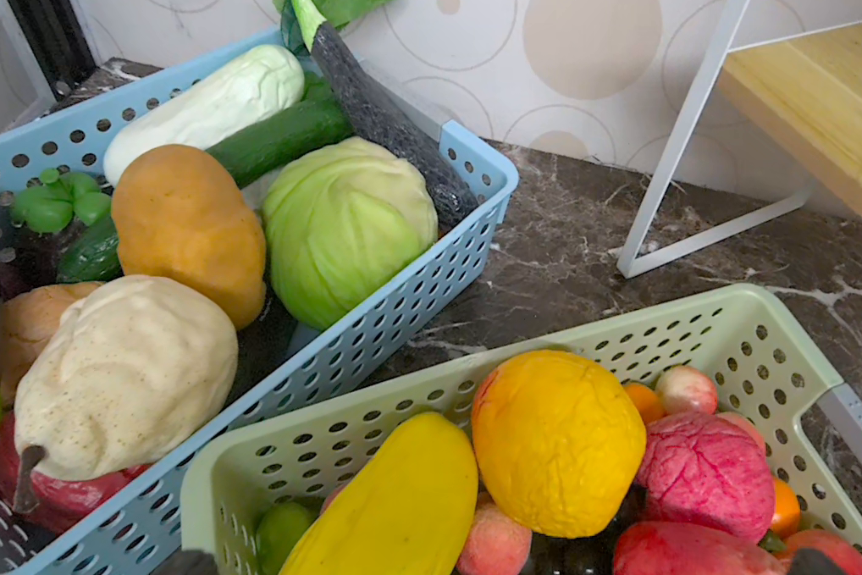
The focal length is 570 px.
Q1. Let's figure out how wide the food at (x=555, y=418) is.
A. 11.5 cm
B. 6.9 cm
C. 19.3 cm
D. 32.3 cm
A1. B

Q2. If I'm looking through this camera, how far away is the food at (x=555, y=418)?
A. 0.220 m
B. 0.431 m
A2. A

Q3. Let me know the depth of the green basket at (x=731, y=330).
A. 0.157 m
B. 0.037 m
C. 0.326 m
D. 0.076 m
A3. C

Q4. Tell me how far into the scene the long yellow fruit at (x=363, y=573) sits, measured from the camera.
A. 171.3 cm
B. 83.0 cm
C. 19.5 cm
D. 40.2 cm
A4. C

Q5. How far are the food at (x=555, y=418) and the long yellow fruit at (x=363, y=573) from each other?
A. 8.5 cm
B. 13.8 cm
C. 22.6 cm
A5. A

